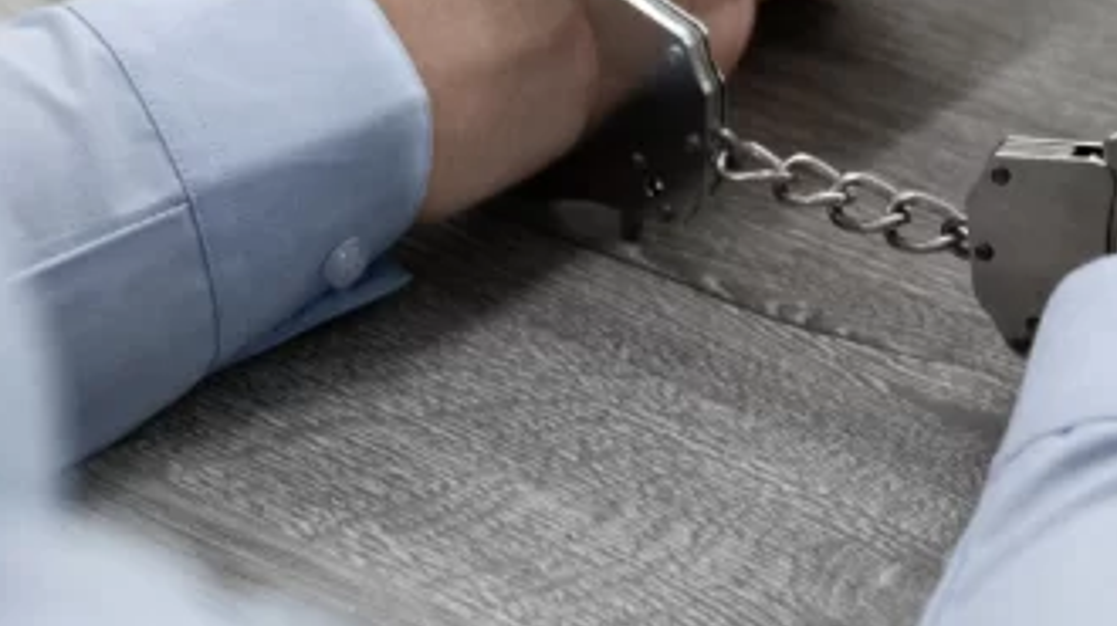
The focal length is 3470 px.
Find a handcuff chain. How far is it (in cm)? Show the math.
Pixel: (851, 197)
Edge pixels: (719, 153), (969, 241)
Span in the image = √((969 − 719)² + (241 − 153)²) = 265 px
Actual span ≈ 5.4 cm
Depth = focal length × actual span ÷ span in the image = 3470 × 5.4 ÷ 265 = 70.7 cm
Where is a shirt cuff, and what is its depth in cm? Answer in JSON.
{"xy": [279, 130], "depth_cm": 65.3}
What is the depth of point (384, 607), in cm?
61.7
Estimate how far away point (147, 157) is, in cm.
64.1
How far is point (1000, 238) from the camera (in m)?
0.666
